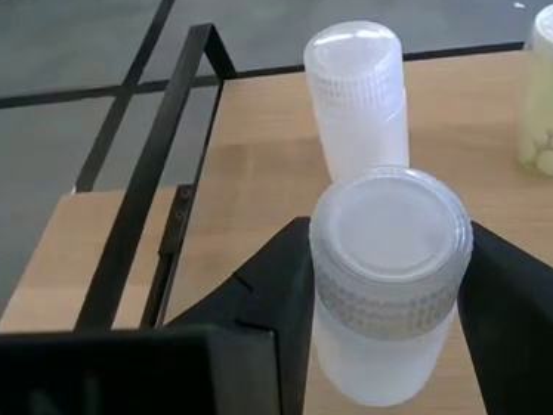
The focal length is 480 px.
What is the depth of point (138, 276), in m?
0.341
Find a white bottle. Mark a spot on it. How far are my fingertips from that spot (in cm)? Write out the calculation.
Where the fingertips would meet: pixel (390, 251), depth ≈ 11.0 cm
White bottle: pixel (352, 52), depth ≈ 15.5 cm
Ahead = object depth - fingertip depth = 15.5 - 11.0 = 4.5 cm
Right of the fingertips ≈ -0.8 cm
Down from the fingertips ≈ -5.6 cm
Total distance = √(ahead² + right² + down²) = √(4.5² + (-0.8)² + (-5.6)²) = 7.2 cm
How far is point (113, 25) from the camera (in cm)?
228.0
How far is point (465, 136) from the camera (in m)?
0.204
